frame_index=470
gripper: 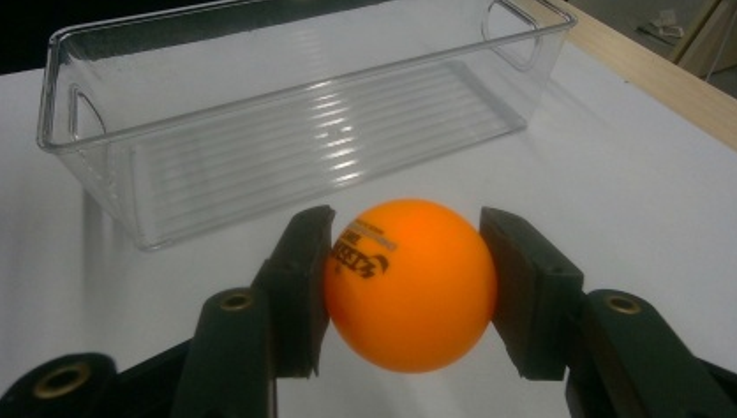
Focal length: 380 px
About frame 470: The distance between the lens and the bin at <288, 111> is 0.27m.
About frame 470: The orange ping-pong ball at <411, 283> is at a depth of 0.06m.
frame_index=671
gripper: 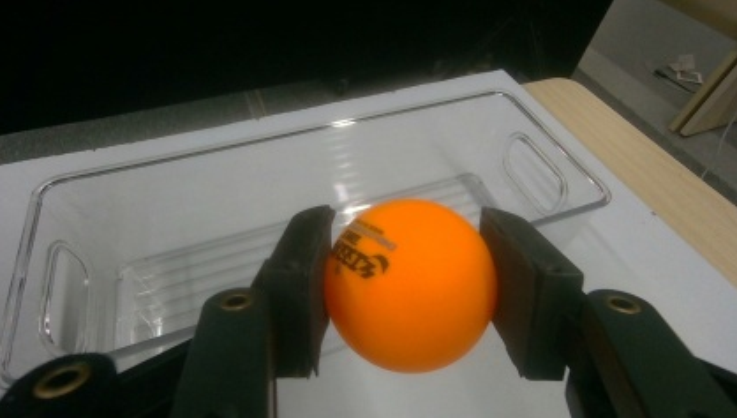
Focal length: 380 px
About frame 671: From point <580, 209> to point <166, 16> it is 1.10m.
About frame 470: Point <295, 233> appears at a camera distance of 0.08m.
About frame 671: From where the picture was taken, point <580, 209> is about 0.18m away.
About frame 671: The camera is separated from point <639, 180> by 0.32m.
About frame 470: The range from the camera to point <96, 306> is 0.18m.
